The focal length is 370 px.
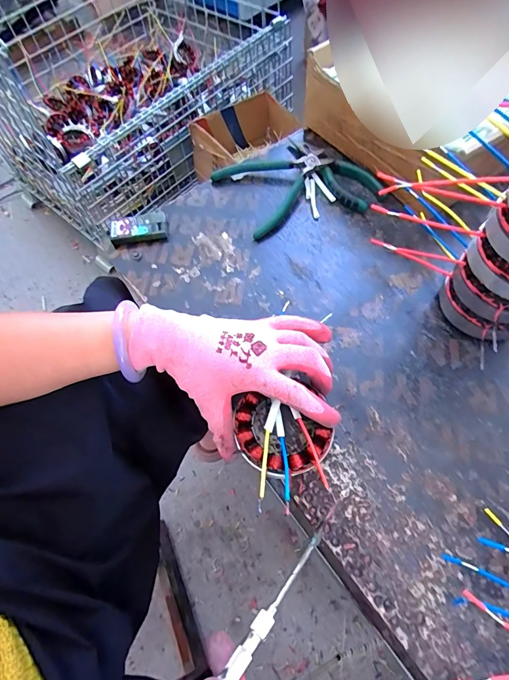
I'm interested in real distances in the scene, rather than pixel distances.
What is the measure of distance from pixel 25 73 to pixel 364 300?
1.580 m

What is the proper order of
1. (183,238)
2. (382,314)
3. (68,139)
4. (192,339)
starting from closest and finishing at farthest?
(192,339), (382,314), (183,238), (68,139)

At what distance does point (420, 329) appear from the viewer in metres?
0.393

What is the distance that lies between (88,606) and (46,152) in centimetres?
100.2

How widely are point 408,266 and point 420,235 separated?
0.151ft

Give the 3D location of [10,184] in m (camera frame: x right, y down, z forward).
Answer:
(-0.862, -0.546, 1.343)

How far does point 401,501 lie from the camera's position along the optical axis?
1.027 feet

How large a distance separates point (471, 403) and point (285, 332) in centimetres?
19.3

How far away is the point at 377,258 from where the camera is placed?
0.436 m

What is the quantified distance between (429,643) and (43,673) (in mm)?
316

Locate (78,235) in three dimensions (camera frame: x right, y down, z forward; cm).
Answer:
(-56.9, -33.4, 121.9)

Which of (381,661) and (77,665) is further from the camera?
(381,661)

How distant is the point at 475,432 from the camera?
0.336m

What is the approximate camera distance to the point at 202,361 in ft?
0.961

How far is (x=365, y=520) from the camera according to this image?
30.7 centimetres

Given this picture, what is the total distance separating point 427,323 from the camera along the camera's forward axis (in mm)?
396

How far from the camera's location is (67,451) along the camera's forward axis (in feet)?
1.142

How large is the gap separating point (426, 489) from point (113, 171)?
3.199ft

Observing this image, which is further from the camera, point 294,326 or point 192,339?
point 294,326

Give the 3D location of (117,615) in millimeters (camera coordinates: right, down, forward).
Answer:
(-147, 295, 383)

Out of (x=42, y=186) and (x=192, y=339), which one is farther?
(x=42, y=186)

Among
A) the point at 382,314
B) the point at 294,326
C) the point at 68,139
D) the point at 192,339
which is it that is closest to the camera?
the point at 192,339

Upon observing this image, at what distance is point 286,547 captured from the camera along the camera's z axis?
0.780m
